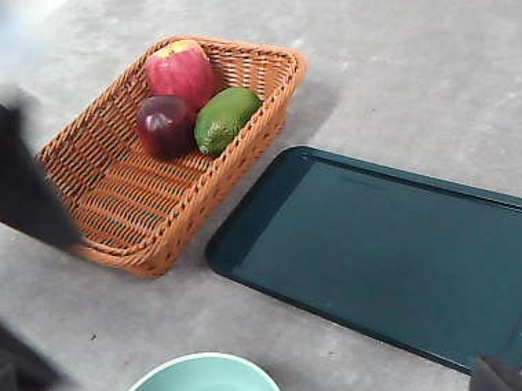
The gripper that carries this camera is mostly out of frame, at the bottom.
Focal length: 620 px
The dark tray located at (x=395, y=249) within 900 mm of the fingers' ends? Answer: yes
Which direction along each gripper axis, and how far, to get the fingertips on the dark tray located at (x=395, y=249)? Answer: right by 124 mm, down by 126 mm and forward by 357 mm
